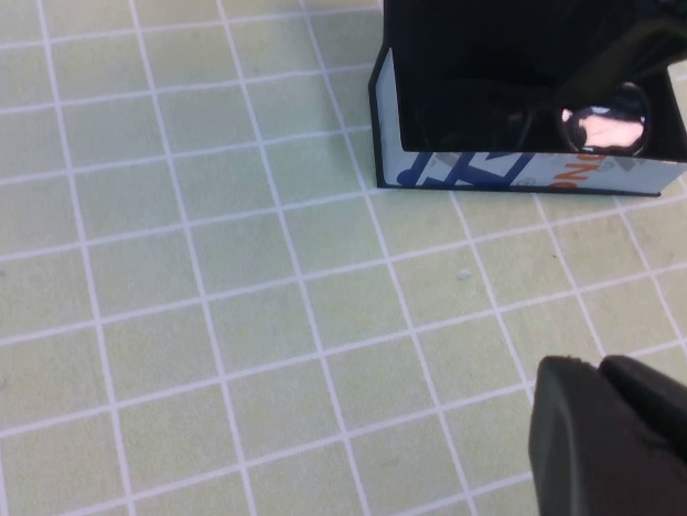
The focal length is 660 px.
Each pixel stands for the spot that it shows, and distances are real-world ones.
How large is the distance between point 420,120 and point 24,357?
21.8 cm

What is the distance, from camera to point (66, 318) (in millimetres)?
304

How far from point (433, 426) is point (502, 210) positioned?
5.01 inches

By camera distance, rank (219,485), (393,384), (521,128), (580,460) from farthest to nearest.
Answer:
(521,128), (393,384), (219,485), (580,460)

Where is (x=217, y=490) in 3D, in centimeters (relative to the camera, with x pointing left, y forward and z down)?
(5.4, 28.5, 9.9)

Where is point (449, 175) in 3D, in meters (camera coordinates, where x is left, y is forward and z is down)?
(-0.056, 0.355, -0.044)

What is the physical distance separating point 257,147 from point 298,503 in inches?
7.18

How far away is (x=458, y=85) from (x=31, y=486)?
27.5cm

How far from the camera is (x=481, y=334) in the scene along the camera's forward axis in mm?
333

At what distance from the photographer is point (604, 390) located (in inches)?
3.77

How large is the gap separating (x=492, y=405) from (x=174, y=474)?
14.9 centimetres

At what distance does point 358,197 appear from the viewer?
356 mm

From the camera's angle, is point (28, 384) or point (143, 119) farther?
point (143, 119)

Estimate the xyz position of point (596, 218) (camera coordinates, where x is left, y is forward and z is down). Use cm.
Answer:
(-14.0, 37.5, -2.2)

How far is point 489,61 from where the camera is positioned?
0.351 m

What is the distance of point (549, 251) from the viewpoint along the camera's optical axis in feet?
1.183

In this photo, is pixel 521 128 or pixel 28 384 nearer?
pixel 28 384

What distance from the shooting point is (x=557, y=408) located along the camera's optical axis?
0.304 feet

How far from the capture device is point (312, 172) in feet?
1.173

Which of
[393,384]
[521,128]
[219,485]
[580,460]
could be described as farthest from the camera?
[521,128]

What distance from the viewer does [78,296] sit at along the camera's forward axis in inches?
12.18

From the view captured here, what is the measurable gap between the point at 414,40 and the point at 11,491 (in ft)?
0.914
